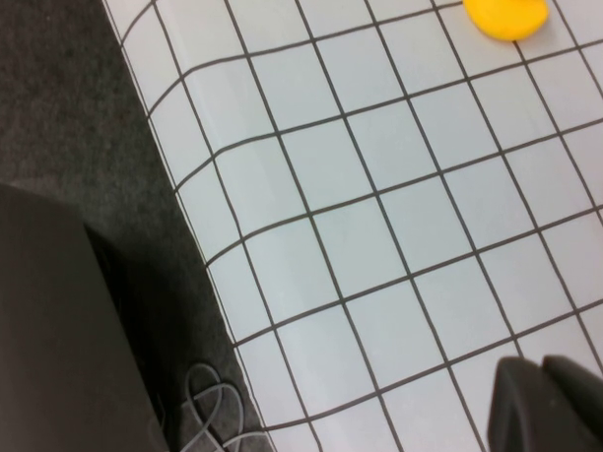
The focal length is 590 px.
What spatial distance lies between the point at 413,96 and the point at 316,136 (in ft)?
0.212

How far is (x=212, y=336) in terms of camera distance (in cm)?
79.5

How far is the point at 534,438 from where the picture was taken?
8.4cm

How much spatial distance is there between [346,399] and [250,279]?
80 millimetres

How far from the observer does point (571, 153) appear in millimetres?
363

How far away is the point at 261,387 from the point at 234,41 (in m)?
0.192

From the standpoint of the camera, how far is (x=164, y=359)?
779 millimetres

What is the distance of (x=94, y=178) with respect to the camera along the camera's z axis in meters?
0.825

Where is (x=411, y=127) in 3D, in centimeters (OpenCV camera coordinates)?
(6.4, -5.7, 34.9)

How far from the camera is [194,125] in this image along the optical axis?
0.329m

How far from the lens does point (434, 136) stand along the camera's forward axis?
1.149ft

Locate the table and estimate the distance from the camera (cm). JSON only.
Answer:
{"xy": [381, 238], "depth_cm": 33.0}

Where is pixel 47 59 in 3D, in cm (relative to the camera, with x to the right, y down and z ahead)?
(-36.4, -23.9, 86.0)

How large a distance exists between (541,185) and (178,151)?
21.1cm

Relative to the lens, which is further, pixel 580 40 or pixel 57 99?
pixel 57 99

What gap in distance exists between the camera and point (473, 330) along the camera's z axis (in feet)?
1.072

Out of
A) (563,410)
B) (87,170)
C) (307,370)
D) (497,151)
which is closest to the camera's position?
(563,410)

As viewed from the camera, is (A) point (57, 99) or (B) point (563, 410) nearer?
(B) point (563, 410)
